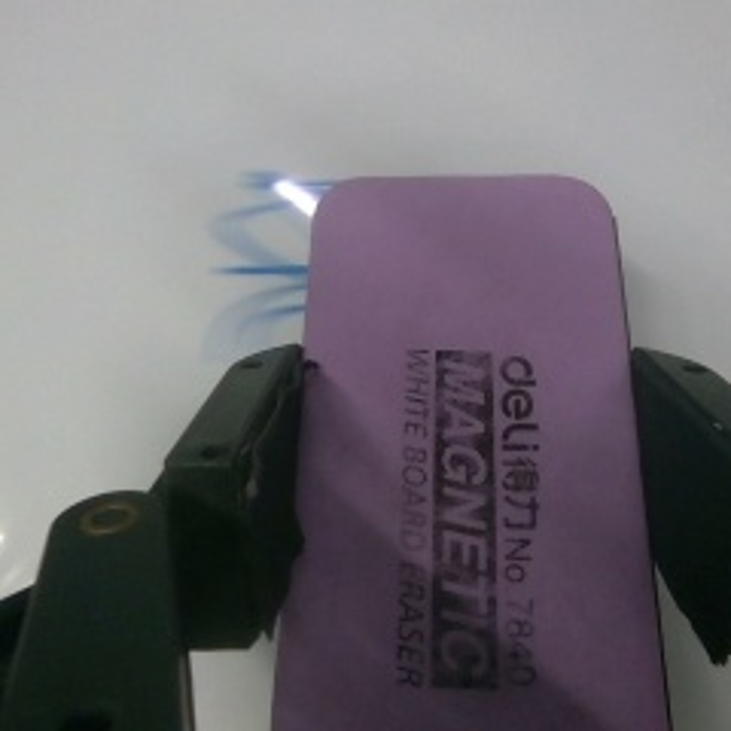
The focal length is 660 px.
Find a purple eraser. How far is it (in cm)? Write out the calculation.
Location: (473, 616)
Opposite edges: (303, 453), (635, 453)
Apparent span = 635 - 303 = 332 px
Real span ≈ 4.3 cm
Distance from the camera = focal length × real span / apparent span = 660 × 4.3 / 332 = 8.5 cm
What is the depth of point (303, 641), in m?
0.08
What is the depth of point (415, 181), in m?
0.10
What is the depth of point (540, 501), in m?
0.08
